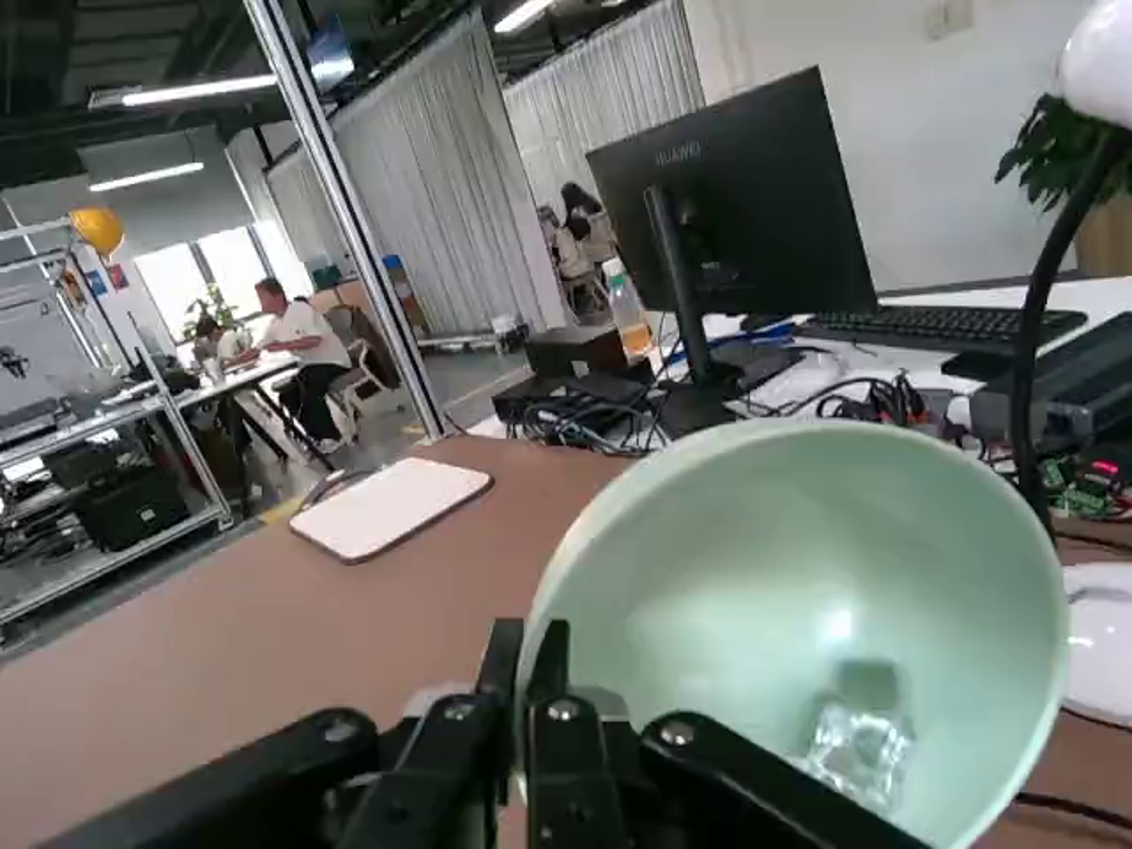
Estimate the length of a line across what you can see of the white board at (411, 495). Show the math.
Real size ≈ 24.8 cm
Opposite edges: (314, 544), (465, 469)
Size in pixels = sqrt((465 - 314)^2 + (544 - 469)^2) = 169 px
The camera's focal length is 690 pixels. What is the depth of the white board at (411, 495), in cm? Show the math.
Depth = focal length * real size / size in pixels = 690 * 24.8 / 169 = 101.3 cm
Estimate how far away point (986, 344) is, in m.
0.897
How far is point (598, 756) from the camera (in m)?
0.096
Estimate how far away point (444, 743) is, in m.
0.100
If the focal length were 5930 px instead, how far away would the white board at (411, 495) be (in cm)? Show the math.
Depth = focal length * real size / size in pixels = 5930 * 24.8 / 169 = 870.2 cm
